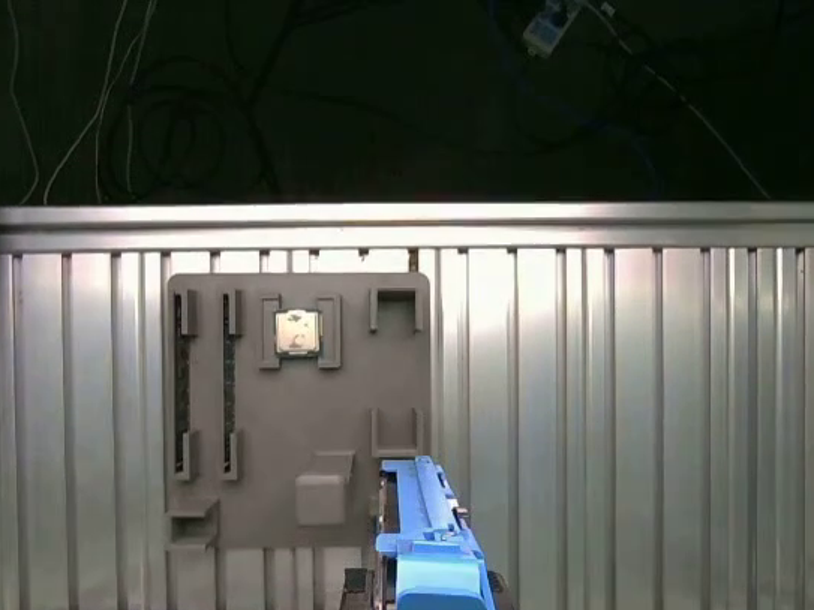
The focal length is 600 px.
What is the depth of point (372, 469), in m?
0.474
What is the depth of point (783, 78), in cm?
131.5
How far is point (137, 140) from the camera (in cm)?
131.4
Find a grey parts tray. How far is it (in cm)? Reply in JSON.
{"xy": [299, 373], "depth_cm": 46.7}
